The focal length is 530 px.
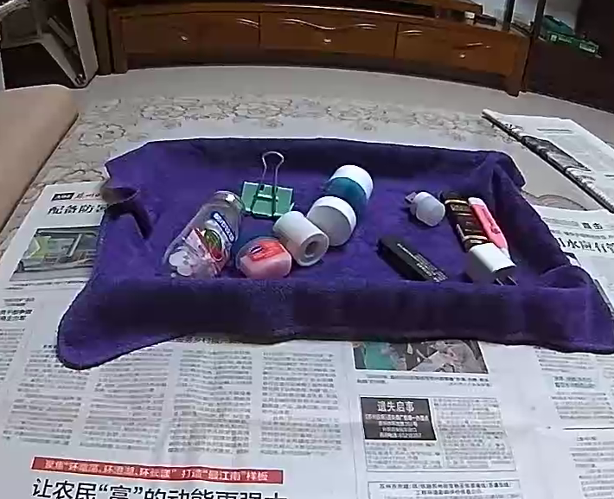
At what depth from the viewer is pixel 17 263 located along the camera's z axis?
0.379 m

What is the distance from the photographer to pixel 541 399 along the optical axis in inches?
12.21

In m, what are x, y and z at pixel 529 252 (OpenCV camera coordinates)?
(0.185, -0.005, 0.418)

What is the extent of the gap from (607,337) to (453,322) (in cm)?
13.9

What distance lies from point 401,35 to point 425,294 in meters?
2.057

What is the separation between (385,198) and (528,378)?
21.3 centimetres

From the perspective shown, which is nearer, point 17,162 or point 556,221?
point 17,162

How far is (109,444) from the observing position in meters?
0.256

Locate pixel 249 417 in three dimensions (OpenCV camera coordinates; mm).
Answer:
(-31, 91, 280)

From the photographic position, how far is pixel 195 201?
1.465ft

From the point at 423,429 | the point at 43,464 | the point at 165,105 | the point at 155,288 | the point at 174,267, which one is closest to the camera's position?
the point at 43,464

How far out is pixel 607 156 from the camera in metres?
0.682

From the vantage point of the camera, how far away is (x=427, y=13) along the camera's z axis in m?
2.135

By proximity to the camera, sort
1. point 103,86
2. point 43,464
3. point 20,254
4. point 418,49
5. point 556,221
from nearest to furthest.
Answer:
point 43,464 → point 20,254 → point 556,221 → point 103,86 → point 418,49

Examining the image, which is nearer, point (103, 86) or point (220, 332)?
point (220, 332)

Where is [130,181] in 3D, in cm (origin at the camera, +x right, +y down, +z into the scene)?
(-14.1, -5.9, 41.7)

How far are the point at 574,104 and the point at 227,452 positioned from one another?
2.683 metres

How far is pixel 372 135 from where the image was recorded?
0.611m

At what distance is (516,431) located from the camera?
288 millimetres

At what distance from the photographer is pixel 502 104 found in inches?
83.81

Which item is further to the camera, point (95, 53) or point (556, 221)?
point (95, 53)

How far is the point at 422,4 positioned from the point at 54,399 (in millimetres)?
2220

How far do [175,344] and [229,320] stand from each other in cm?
3.8
